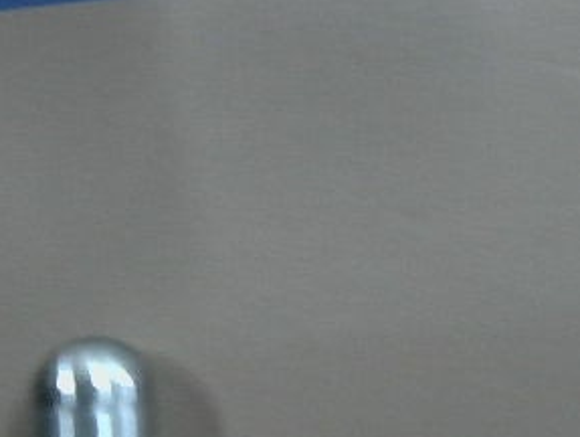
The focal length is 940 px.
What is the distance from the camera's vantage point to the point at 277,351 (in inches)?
7.88

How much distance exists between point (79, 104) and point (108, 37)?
1.6cm

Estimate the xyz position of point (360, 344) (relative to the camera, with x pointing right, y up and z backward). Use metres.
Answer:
(0.015, -0.027, -0.199)

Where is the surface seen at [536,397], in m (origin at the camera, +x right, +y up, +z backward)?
(0.052, -0.038, -0.195)

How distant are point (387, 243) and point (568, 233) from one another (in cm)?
3.8

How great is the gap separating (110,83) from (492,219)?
8.6 cm

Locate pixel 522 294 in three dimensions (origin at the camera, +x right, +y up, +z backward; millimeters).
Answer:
(49, -16, -195)

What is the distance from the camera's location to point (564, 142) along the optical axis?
194mm

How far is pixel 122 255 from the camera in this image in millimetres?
204

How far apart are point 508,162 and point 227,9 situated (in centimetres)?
6.8

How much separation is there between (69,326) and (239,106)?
0.197 feet

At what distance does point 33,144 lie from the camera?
0.21m

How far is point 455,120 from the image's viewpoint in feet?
0.65

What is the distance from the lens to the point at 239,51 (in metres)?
0.20

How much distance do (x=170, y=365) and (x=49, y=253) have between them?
0.117 ft

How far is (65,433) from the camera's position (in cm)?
20.3

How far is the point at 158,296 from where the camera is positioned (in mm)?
203

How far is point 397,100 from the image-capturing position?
19.8 centimetres
